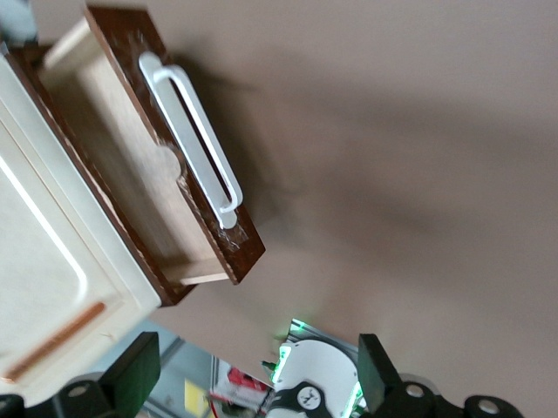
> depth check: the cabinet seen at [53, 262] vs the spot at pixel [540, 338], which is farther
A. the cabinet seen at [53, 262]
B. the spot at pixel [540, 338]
B. the spot at pixel [540, 338]
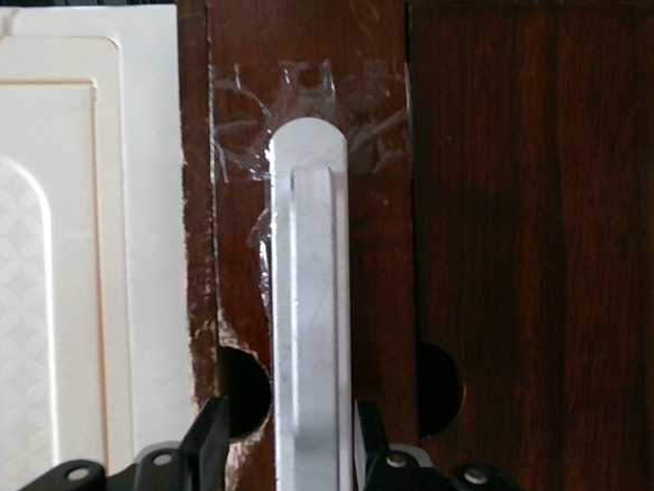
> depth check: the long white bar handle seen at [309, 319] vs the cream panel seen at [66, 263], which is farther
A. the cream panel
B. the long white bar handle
A. the cream panel
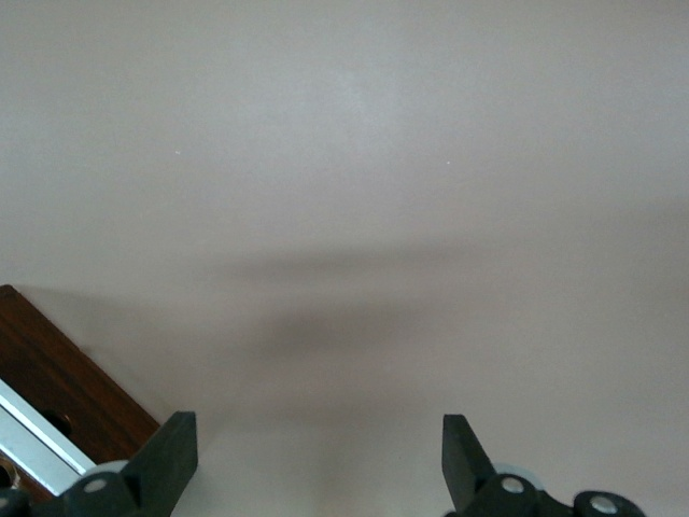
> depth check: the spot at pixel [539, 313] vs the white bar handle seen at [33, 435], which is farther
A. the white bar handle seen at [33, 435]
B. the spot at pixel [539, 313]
B. the spot at pixel [539, 313]
